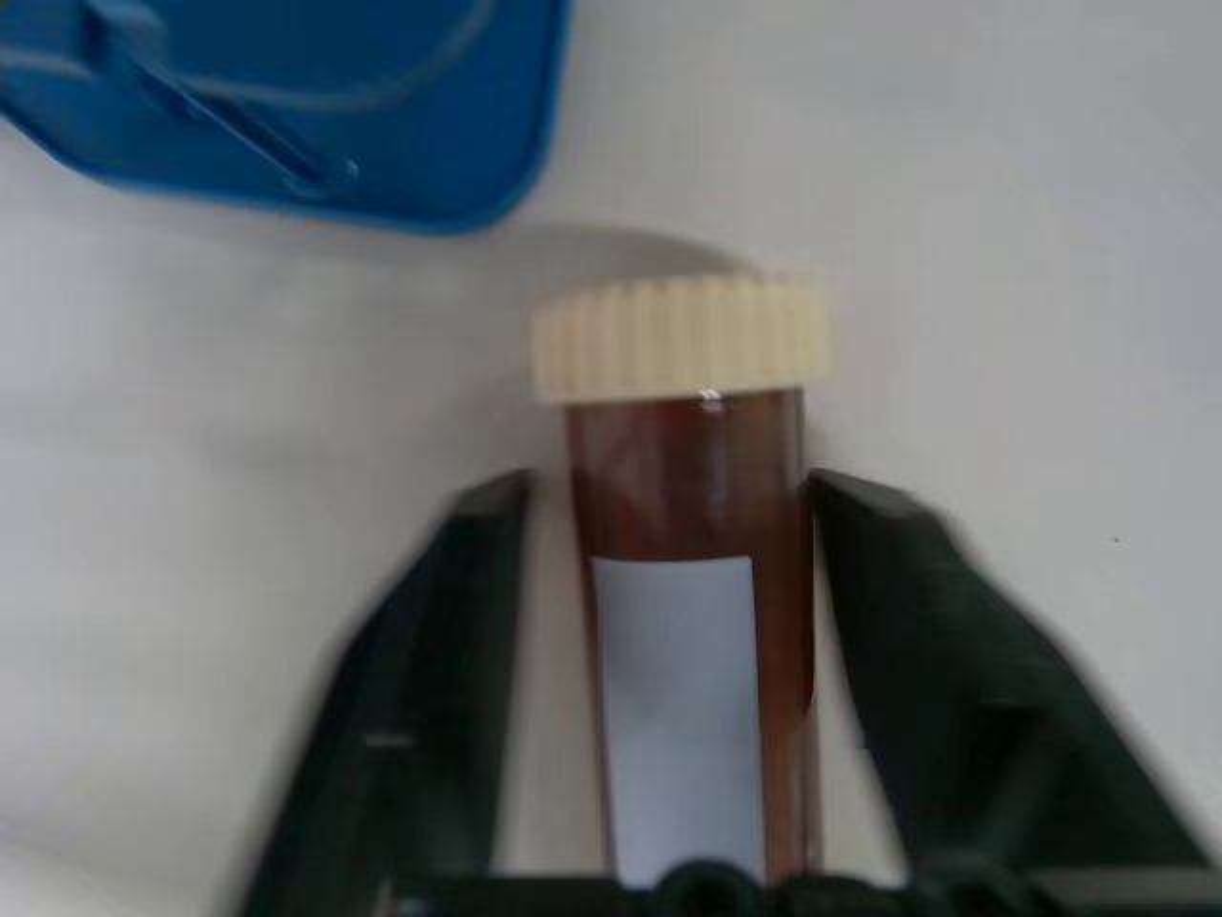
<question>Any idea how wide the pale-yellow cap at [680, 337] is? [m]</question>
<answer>The width across the pale-yellow cap at [680, 337] works out to 0.013 m.</answer>
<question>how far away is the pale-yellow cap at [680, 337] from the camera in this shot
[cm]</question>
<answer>Along the camera's viewing axis, the pale-yellow cap at [680, 337] is 8.1 cm out.</answer>
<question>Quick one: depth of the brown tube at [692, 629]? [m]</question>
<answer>The distance from the camera to the brown tube at [692, 629] is 0.085 m.</answer>
